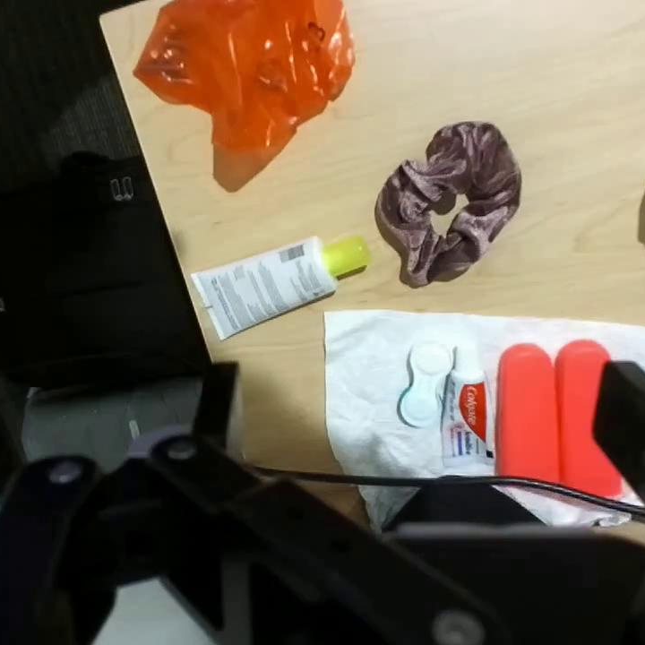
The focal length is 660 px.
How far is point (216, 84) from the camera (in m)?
0.417
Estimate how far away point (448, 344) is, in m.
0.474
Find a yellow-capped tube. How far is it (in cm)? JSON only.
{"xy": [278, 281], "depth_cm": 45.2}
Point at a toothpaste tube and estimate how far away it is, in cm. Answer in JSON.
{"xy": [468, 417], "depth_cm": 47.8}
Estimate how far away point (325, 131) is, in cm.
44.2
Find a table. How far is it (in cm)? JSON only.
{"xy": [583, 117], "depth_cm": 42.5}
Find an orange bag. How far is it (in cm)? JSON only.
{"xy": [252, 73], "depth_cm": 40.3}
